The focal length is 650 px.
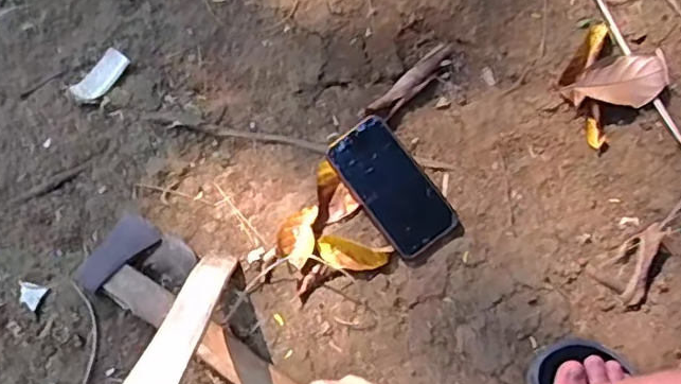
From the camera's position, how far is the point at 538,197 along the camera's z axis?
69.0 centimetres

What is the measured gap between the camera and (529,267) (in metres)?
0.674

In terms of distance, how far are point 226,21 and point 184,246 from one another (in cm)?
26.9

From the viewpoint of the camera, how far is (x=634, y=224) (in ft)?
2.215

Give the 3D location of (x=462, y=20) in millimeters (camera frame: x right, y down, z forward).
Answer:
(139, -196, 745)

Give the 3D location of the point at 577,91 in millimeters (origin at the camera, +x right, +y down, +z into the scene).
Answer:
(258, -109, 705)

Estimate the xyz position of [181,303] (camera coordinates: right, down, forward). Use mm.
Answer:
(-142, 100, 582)

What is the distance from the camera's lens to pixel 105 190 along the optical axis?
0.704m

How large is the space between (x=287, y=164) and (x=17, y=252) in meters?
0.298

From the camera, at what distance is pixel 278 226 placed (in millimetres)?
689

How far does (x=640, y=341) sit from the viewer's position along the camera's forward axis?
2.141 ft

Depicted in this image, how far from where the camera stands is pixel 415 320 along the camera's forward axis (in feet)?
2.164

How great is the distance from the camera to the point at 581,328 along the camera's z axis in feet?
2.165

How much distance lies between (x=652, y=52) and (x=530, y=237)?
0.254 metres

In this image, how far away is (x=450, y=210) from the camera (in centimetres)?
68.3

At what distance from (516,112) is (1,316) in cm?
58.4

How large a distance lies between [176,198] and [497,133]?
13.96 inches

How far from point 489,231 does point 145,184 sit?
372 mm
